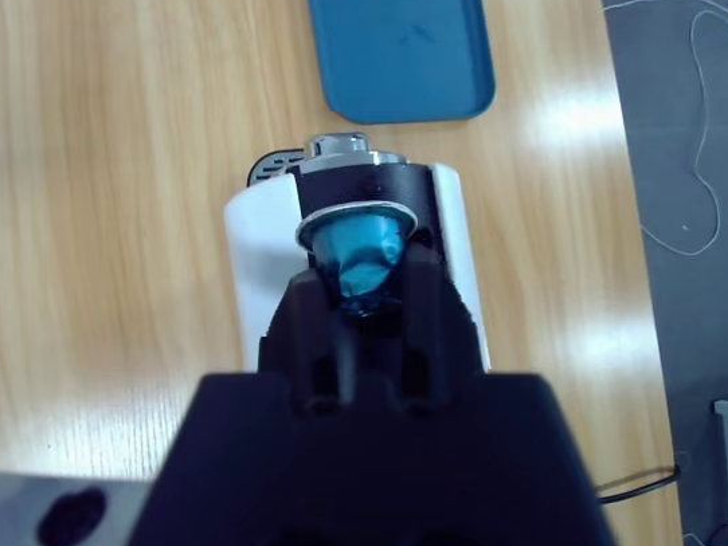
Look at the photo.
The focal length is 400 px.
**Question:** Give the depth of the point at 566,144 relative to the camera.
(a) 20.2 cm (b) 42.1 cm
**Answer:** (b)

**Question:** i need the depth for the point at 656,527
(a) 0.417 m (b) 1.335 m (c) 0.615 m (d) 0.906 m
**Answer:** (a)

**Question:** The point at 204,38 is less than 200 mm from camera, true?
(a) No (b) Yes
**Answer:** (a)

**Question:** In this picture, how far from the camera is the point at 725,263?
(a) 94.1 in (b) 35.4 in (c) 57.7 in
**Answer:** (c)

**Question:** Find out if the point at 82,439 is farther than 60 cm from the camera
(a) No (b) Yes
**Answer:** (a)

